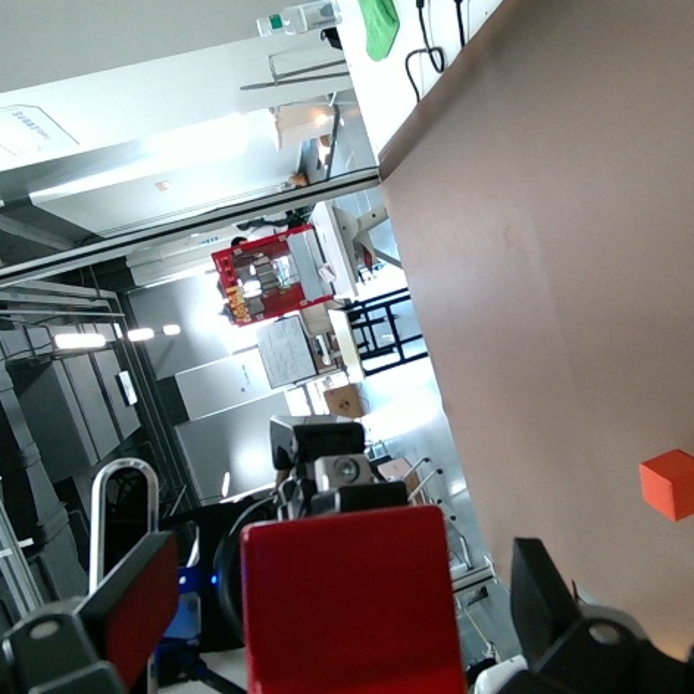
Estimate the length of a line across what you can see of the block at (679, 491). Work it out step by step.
Physical size ≈ 6.3 cm
Edges: (664, 455), (689, 513)
Apparent size = √((689 - 664)² + (513 - 455)²) = 63 px
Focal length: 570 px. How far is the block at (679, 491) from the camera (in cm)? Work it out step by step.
Distance = focal length · physical size / apparent size = 570 · 6.3 / 63 = 57.0 cm
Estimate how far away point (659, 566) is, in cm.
74.4
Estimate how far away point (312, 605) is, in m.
0.15
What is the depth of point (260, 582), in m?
0.15
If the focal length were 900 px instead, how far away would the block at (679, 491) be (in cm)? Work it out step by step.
Distance = focal length · physical size / apparent size = 900 · 6.3 / 63 = 90.0 cm
